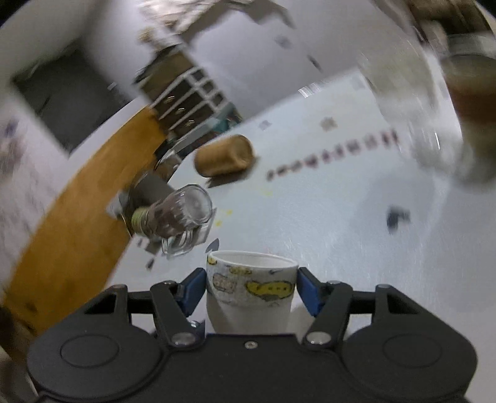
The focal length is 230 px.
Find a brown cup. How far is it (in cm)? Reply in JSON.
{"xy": [229, 154], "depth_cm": 41.2}
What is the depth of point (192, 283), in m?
0.109
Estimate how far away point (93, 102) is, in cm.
114.7
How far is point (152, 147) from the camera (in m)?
1.409
